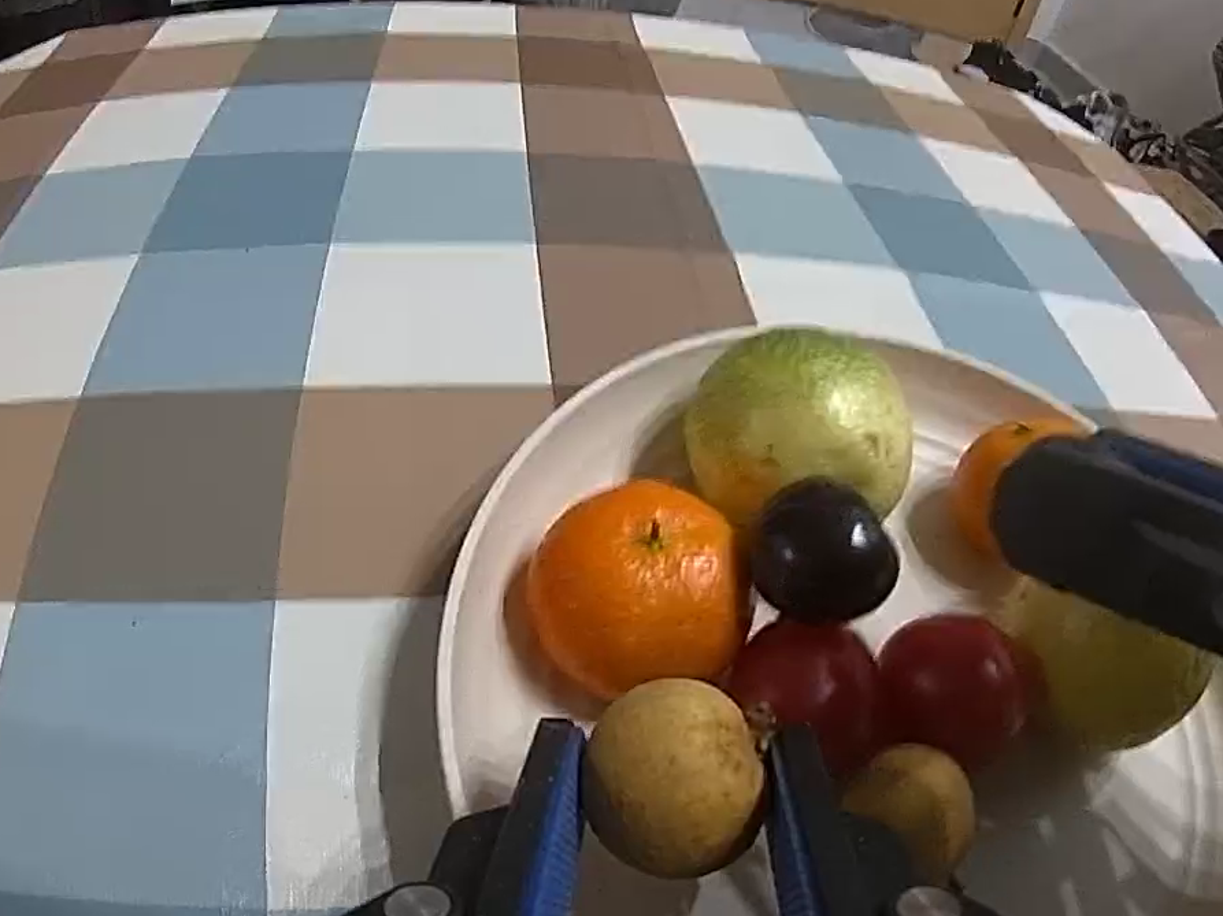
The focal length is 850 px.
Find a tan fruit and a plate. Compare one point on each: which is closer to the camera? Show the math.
Tan fruit: at (673, 767), depth ≈ 10.8 cm
Plate: at (1182, 841), depth ≈ 16.6 cm
Depths: 10.8 < 16.6
Answer: tan fruit
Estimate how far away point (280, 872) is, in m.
0.13
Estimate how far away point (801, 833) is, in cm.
9.4
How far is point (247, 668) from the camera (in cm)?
15.3
